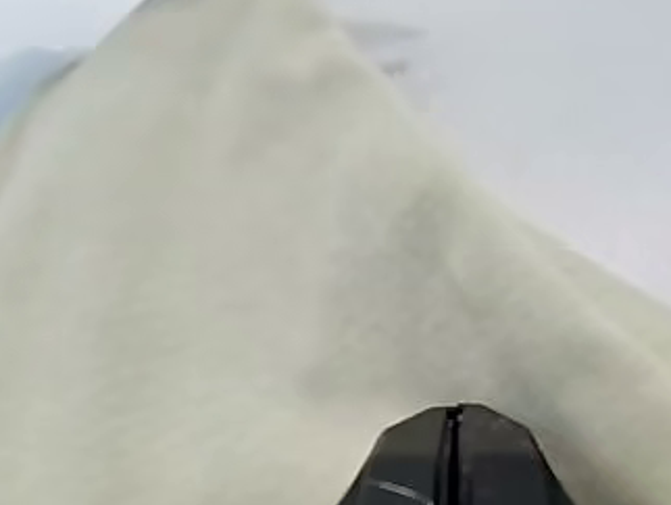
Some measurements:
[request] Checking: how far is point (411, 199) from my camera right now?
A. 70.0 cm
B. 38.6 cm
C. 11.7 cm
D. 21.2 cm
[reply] C
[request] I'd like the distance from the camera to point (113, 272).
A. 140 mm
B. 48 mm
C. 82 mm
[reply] A
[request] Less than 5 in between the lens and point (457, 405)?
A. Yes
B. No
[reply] A
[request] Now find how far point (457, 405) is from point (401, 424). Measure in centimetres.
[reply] 1.1 cm
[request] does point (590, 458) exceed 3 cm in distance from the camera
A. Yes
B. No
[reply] A
